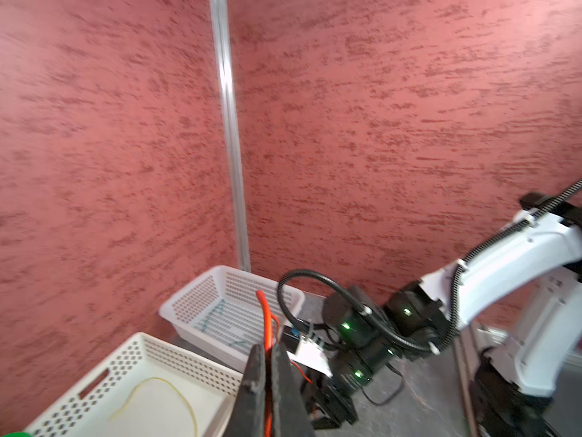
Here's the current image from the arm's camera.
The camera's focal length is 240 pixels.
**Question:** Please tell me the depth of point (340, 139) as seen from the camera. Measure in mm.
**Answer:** Approximately 747 mm.

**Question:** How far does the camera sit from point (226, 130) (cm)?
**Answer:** Approximately 85.6 cm.

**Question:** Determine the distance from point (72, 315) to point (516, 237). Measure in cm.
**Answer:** Approximately 77.4 cm.

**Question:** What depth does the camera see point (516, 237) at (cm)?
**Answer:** Approximately 36.0 cm.

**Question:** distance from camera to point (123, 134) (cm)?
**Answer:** Approximately 51.6 cm.

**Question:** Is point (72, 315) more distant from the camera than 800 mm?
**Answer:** No.

